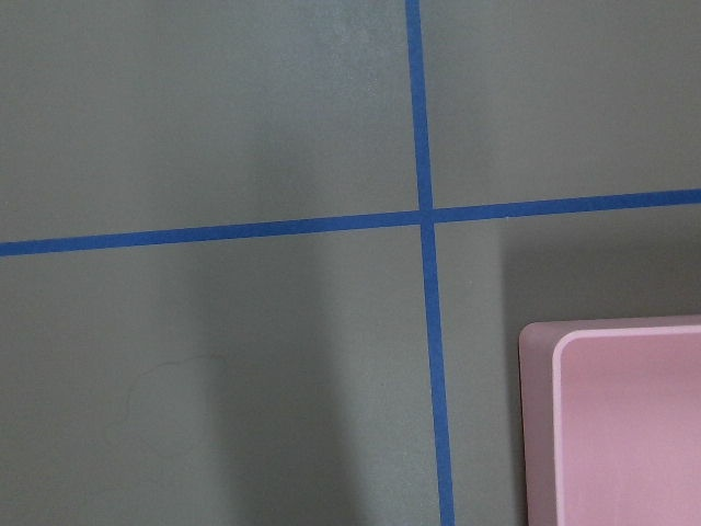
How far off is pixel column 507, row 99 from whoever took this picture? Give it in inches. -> 14.0
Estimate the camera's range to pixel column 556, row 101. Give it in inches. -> 13.9
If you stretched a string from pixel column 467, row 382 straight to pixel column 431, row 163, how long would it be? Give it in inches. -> 6.2
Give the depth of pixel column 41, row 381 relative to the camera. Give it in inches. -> 15.0
